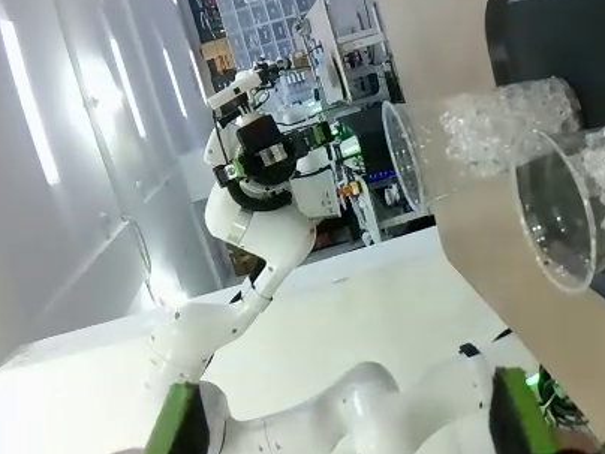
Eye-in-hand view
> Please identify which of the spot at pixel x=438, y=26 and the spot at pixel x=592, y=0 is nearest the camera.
The spot at pixel x=592, y=0.
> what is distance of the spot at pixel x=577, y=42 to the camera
Around 40.7 cm.
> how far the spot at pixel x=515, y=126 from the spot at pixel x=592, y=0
Around 12.3 cm.
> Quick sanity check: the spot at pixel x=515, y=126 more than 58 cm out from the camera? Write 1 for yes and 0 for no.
0
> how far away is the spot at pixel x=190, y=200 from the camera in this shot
Around 548.2 cm.
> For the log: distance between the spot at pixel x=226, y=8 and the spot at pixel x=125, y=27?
Around 102.9 cm.
